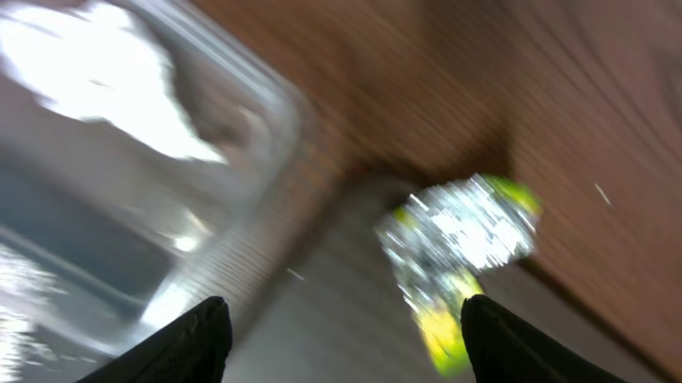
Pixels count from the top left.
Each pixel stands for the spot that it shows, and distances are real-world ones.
The spot at x=28, y=318 and the spot at x=347, y=344 are 21 cm apart.
The spot at x=445, y=300 and the spot at x=227, y=46 are 22 cm apart.
The spot at x=91, y=85 and the spot at x=405, y=235 are 22 cm apart.
